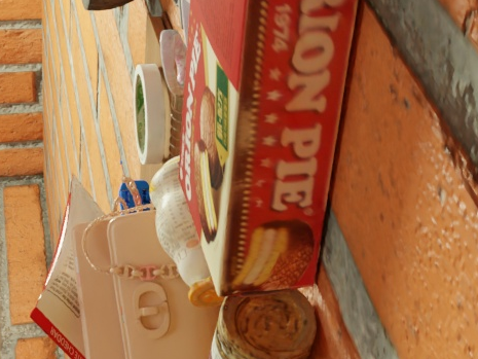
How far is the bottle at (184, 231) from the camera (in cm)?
68.4
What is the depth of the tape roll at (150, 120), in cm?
87.6
